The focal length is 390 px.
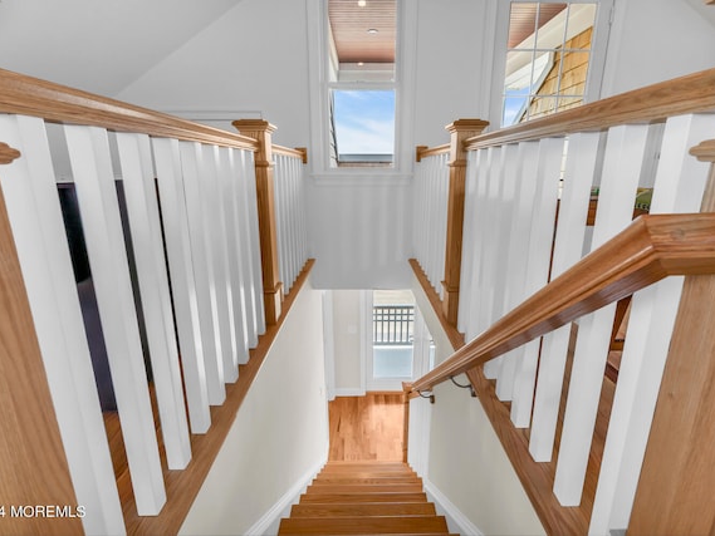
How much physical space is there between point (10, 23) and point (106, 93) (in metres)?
1.11

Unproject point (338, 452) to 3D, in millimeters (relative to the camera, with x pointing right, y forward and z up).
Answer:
(-252, 5180, -2480)

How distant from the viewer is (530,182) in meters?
1.15

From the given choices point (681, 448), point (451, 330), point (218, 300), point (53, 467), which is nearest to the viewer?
point (681, 448)

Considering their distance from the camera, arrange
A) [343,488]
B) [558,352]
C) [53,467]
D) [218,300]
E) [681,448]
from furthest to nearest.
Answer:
[343,488] → [218,300] → [558,352] → [53,467] → [681,448]

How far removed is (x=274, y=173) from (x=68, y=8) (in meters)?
1.48

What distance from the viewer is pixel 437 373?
1.65m

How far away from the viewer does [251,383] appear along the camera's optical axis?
5.40 ft

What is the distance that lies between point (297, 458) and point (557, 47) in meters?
4.11

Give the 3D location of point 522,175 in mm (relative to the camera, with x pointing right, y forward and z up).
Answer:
(500, 1171, 282)

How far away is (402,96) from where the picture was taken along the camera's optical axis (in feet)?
11.0

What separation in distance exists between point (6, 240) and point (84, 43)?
275cm

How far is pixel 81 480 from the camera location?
29.7 inches

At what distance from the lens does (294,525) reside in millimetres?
2154

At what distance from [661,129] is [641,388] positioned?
3319 millimetres

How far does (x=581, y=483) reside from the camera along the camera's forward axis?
36.2 inches

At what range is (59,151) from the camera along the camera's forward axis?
297 centimetres

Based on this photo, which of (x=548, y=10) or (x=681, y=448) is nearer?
(x=681, y=448)

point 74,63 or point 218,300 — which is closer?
point 218,300

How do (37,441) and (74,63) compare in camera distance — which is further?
(74,63)

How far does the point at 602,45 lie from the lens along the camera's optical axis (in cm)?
326

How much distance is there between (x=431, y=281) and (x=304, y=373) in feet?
4.67

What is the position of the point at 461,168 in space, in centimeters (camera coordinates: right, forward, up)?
(50, 183, 47)
